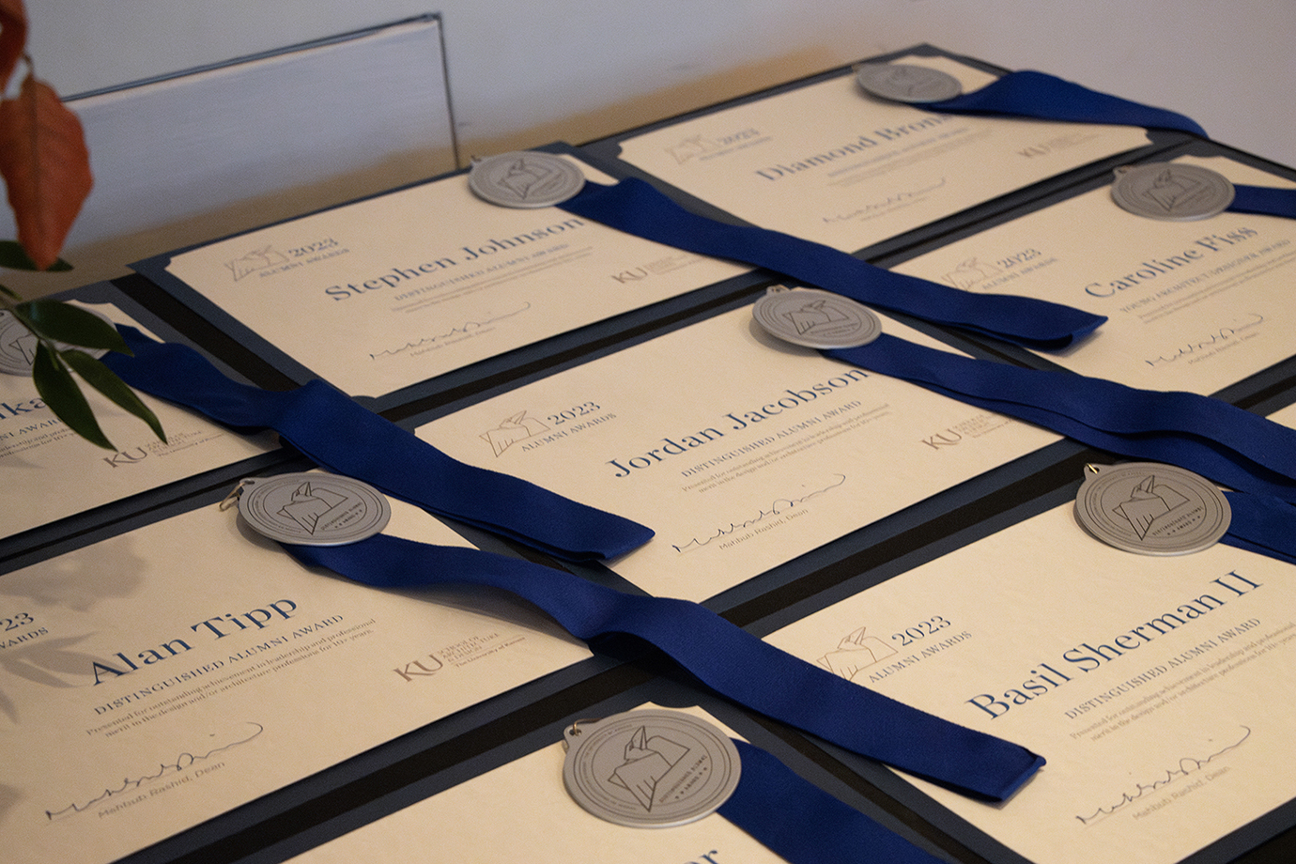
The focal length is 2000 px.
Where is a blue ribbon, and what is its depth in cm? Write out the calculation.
Location: (709, 658)
Edges: (284, 545), (1030, 772)
Span in the image = sqrt((1030 - 284)**2 + (772 - 545)**2) = 780 px
True span ~ 35.0 cm
Depth = focal length * true span / span in the image = 2000 * 35.0 / 780 = 89.7 cm
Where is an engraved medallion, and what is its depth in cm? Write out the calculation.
Location: (650, 768)
Edges: (563, 764), (739, 771)
Span in the image = sqrt((739 - 563)**2 + (771 - 764)**2) = 176 px
True span ~ 7.5 cm
Depth = focal length * true span / span in the image = 2000 * 7.5 / 176 = 85.2 cm
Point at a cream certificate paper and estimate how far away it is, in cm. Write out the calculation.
Location: (733, 447)
Edges: (418, 432), (1050, 442)
Span in the image = sqrt((1050 - 418)**2 + (442 - 432)**2) = 632 px
True span ~ 33.4 cm
Depth = focal length * true span / span in the image = 2000 * 33.4 / 632 = 105.7 cm
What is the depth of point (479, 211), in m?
1.293
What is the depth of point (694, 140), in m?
1.402
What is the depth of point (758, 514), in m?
1.002
